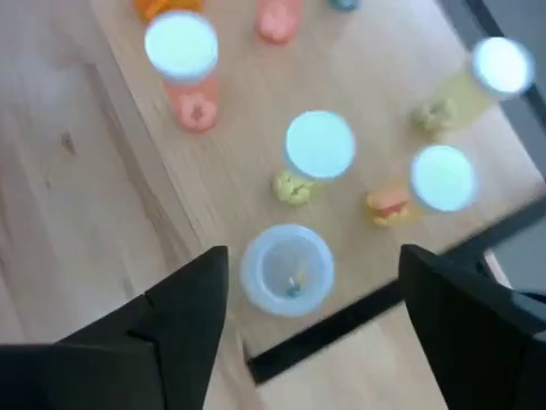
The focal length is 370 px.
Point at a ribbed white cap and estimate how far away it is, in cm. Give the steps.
Location: (180, 40)
Edge pixels: (145, 48), (217, 48)
Apparent span = 217 − 145 = 72 px
Actual span ≈ 2.6 cm
Distance from the camera = focal length × actual span / apparent span = 370 × 2.6 / 72 = 13.4 cm
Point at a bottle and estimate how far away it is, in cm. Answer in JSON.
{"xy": [496, 78], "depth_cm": 15.5}
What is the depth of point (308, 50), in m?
0.214
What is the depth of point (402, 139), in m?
0.210
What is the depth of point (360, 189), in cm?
20.0
